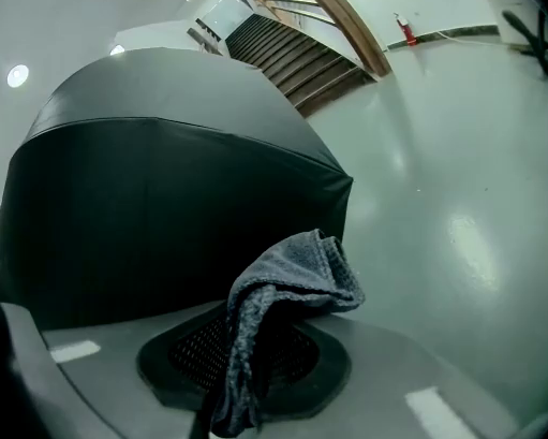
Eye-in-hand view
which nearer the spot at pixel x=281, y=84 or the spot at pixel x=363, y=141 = spot at pixel x=363, y=141
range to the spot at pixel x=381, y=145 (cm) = 83.5
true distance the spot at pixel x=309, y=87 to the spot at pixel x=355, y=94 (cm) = 52.3
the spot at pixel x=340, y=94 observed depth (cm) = 110.6
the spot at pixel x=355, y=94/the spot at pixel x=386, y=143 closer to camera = spot at pixel x=386, y=143
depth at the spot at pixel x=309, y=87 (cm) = 131.4
